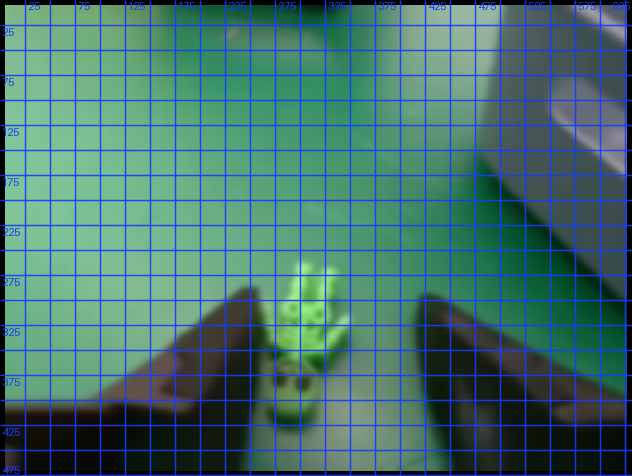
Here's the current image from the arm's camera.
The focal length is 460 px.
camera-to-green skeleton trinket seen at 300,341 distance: 10 cm
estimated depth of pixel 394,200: 12 cm
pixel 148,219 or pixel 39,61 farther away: Pixel 39,61
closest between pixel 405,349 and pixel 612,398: Pixel 612,398
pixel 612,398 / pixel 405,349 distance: 4 cm
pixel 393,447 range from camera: 9 cm
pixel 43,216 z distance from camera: 11 cm
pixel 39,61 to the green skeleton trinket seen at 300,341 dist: 13 cm
